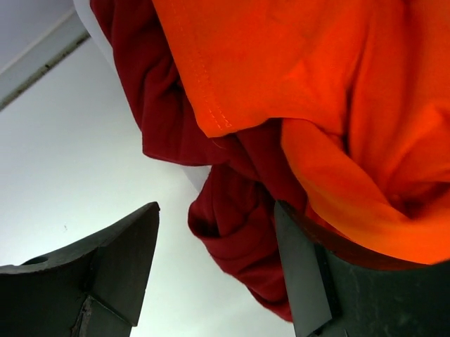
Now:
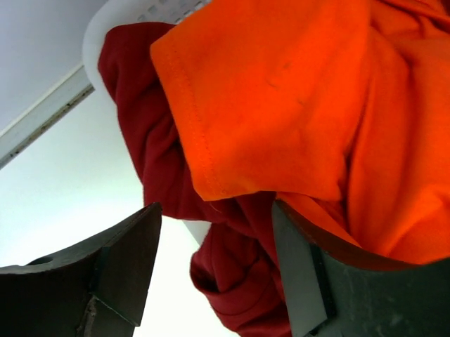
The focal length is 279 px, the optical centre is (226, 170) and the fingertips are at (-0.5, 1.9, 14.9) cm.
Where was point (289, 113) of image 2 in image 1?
[293, 45]
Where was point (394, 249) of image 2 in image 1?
[395, 169]
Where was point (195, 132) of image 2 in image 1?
[196, 69]
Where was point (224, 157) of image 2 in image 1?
[228, 92]
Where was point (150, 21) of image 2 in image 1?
out of view
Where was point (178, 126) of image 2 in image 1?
[178, 64]
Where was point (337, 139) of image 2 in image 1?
[341, 67]
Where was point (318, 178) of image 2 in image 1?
[322, 106]
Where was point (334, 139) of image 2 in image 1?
[338, 67]
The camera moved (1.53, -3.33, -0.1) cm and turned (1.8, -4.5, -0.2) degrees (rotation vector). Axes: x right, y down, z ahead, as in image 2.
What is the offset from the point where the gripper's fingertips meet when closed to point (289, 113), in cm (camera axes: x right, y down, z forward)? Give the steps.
In image 1: (293, 45)
Lens distortion: small
Without the rotation = (293, 45) rotated by (-1.8, 4.5, 0.2) degrees = (316, 53)
Parallax in y = 53 - 113 = -60 px
Pixels from centre = 53 - 170 = -117 px
Depth = (focal length * move down - pixels from centre * move ahead) / parallax = (279 * (-3.33) - (-117) * (-0.1)) / (-60) = (-929.07 - 11.7) / (-60) = -940.77 / (-60) = 15.7 cm
Right of the camera = (x - centre x) * depth / focal length = (289 - 226) * 15.7 / 279 = 3.5 cm
Down from the camera = (y - centre y) * depth / focal length = (113 - 170) * 15.7 / 279 = -3.2 cm
From the fingertips = (right, down, depth) - fingertips = (3.5, -3.2, 15.7) - (-0.5, 1.9, 14.9) = (4.0, -5.1, 0.8) cm
Between the fingers? no
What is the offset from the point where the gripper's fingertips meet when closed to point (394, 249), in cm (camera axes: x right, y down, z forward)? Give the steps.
In image 1: (395, 169)
Lens distortion: small
Without the rotation = (395, 169) rotated by (-1.8, 4.5, 0.2) degrees = (427, 179)
Parallax in y = 179 - 249 = -70 px
Pixels from centre = 179 - 170 = 9 px
Depth = (focal length * move down - pixels from centre * move ahead) / parallax = (279 * (-3.33) - 9 * (-0.1)) / (-70) = (-929.07 - (-0.9)) / (-70) = -928.17 / (-70) = 13.3 cm
Right of the camera = (x - centre x) * depth / focal length = (394 - 226) * 13.3 / 279 = 8.0 cm
Down from the camera = (y - centre y) * depth / focal length = (249 - 170) * 13.3 / 279 = 3.8 cm
From the fingertips = (right, down, depth) - fingertips = (8.0, 3.8, 13.3) - (-0.5, 1.9, 14.9) = (8.5, 1.9, -1.6) cm
Between the fingers? no
